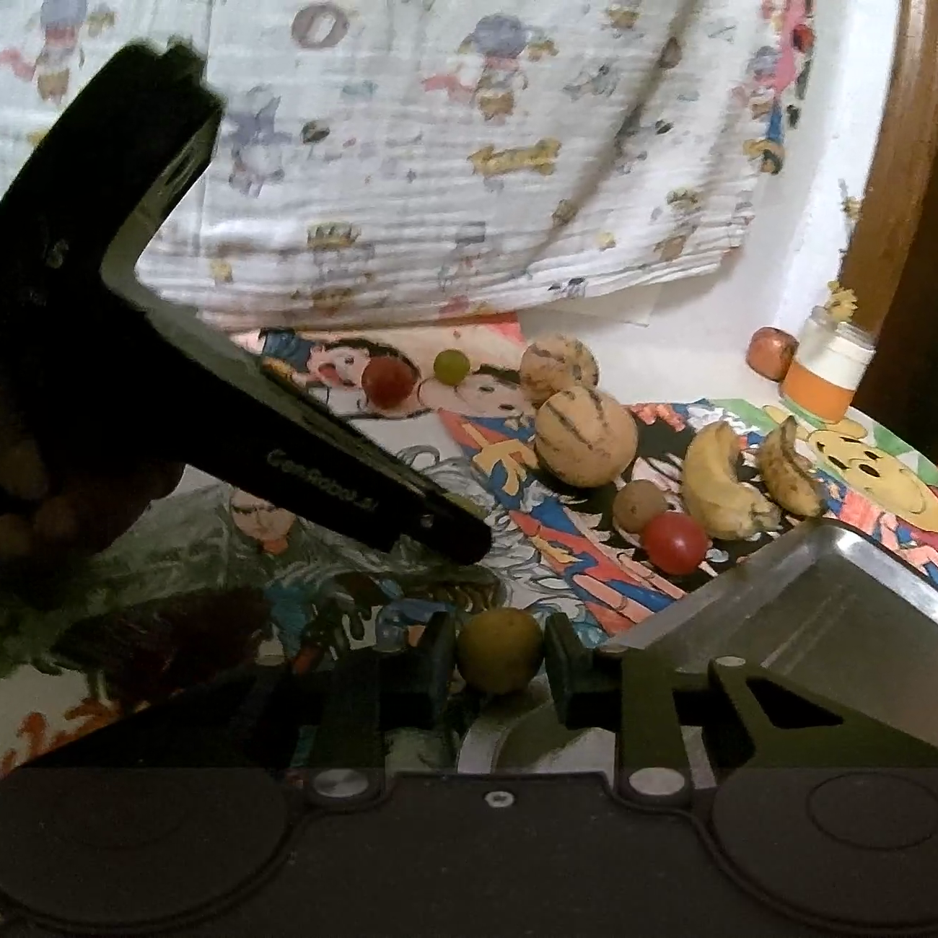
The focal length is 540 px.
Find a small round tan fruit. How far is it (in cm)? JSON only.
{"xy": [499, 643], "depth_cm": 12.8}
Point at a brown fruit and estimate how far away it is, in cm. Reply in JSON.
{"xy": [639, 503], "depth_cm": 25.9}
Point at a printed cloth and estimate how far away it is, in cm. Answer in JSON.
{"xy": [411, 157], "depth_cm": 30.6}
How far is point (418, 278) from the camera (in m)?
0.37
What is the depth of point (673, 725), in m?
0.07
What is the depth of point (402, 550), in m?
0.22
